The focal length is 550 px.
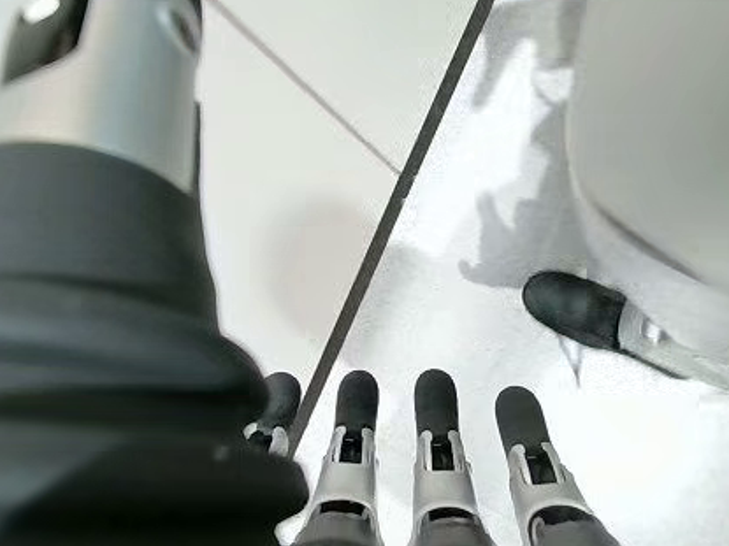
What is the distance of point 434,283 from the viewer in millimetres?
642

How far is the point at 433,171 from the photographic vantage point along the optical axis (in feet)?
2.155

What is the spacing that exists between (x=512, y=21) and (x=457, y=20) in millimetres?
126

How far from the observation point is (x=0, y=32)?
0.229 meters

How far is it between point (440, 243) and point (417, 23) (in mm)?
241

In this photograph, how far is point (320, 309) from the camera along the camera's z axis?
54.9cm

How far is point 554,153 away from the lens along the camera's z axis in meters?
0.622

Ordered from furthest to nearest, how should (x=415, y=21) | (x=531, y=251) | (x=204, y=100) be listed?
1. (x=531, y=251)
2. (x=415, y=21)
3. (x=204, y=100)

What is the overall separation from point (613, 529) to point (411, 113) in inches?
18.53

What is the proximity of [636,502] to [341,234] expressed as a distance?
405 mm

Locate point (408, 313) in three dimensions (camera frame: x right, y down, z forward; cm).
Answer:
(5.2, 4.8, 64.7)

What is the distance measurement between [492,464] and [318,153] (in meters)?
0.388

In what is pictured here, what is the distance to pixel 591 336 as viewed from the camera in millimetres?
559

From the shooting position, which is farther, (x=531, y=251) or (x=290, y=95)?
(x=531, y=251)

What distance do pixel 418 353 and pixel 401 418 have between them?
7.7 cm

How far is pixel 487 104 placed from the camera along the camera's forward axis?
64.8 cm

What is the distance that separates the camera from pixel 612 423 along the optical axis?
57.8 cm

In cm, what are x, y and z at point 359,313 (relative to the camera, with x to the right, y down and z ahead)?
(-0.6, 4.9, 66.2)

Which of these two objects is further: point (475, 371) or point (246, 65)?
point (475, 371)

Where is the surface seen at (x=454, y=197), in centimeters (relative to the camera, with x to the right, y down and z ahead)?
(10.6, -8.9, 64.7)

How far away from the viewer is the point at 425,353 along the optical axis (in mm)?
636

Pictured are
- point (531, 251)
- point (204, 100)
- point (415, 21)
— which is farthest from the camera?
point (531, 251)
